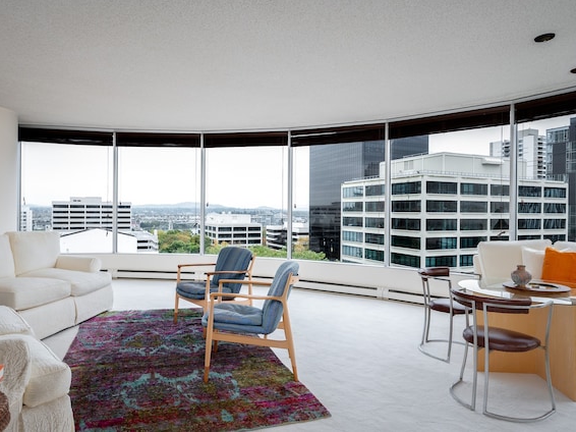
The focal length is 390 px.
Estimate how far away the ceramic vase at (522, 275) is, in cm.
308.4
